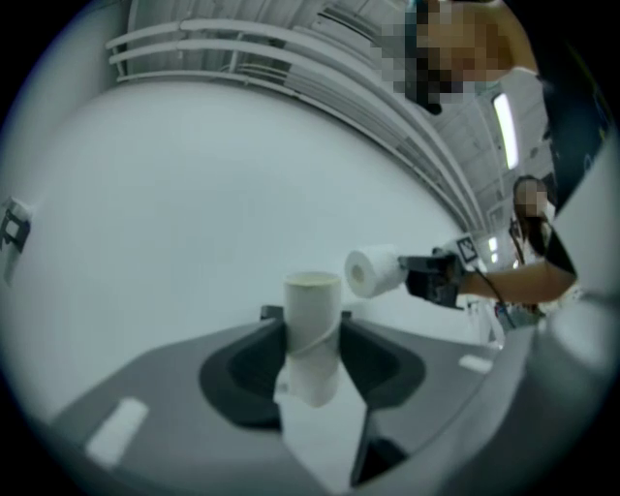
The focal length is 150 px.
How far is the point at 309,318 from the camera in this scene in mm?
85

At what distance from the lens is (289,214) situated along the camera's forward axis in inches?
16.73

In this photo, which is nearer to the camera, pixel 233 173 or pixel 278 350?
pixel 278 350

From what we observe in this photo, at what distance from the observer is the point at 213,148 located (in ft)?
1.315

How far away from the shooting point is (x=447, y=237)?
118.6 centimetres

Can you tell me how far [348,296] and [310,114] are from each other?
1.274 m

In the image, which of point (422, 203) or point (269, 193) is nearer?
point (269, 193)

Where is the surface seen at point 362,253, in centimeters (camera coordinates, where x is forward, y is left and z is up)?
(28.5, -10.2, -1.2)

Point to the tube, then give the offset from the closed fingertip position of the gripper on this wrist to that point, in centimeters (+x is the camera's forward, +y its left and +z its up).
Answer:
[313, 333], offset (-2.5, 0.7, -0.1)

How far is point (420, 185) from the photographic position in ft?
4.799

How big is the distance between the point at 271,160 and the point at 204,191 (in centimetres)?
27.5

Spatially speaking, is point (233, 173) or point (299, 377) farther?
point (233, 173)

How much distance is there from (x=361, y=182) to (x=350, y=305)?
623 millimetres

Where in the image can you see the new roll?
(373, 269)

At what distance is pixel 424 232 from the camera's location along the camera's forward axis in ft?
2.880

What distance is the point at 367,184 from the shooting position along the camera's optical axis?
73.8cm

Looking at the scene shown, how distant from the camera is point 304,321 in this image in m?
0.085

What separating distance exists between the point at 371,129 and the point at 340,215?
1294 mm

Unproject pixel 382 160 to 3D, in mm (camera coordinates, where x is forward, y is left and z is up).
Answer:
(1094, -613, 764)
